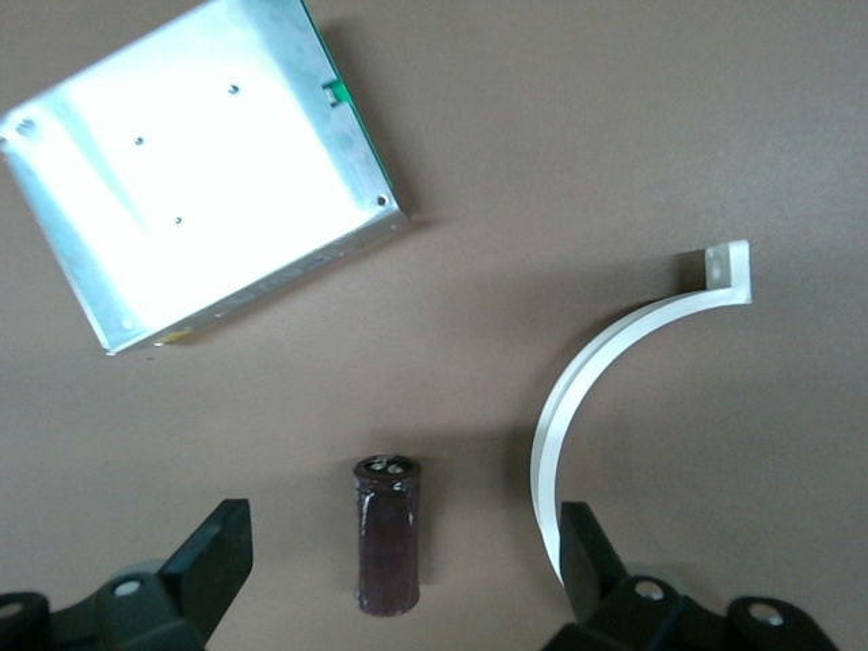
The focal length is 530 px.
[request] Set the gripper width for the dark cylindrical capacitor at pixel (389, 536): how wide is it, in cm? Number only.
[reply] 2.6
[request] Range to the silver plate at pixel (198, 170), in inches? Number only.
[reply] 7.8
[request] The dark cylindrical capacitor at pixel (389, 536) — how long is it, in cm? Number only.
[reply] 6.7
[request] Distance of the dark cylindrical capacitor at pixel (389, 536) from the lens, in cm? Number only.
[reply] 22.2
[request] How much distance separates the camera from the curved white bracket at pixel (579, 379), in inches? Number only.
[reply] 8.3
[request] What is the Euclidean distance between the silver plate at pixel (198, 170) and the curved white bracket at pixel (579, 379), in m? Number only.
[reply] 0.169
